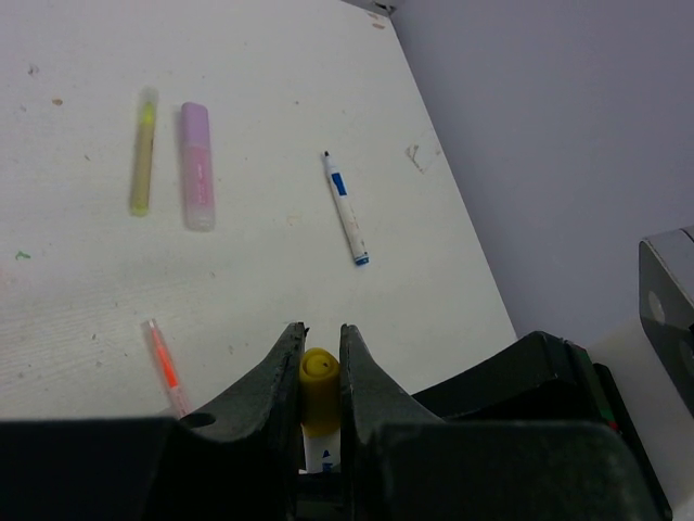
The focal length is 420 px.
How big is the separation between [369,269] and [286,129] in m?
0.18

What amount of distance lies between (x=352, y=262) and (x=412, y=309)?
10.3cm

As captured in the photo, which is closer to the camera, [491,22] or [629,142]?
[629,142]

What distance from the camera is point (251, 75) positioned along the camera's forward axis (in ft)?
1.51

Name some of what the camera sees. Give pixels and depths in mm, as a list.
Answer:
- thin orange pen (163, 364): 307 mm
- blue-and-white marker (347, 207): 480 mm
- yellow-green pen (142, 152): 344 mm
- lilac highlighter (195, 166): 365 mm

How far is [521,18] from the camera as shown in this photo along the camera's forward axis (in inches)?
24.89

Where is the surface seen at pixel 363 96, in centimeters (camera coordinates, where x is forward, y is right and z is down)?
(59.2, 1.4, -23.5)

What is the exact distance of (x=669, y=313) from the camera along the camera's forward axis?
0.11m

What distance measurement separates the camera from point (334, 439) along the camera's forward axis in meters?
0.14

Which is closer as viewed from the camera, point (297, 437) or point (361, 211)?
point (297, 437)

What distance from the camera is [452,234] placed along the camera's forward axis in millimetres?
633

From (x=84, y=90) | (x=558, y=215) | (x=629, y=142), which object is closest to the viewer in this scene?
(x=84, y=90)

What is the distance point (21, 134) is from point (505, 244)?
2.109ft

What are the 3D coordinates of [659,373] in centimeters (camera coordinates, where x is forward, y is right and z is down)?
(12.6, 9.2, 3.3)

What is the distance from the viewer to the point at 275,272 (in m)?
0.40

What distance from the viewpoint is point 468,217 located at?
2.235 ft

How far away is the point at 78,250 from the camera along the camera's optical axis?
0.975 ft

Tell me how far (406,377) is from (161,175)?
1.062 ft
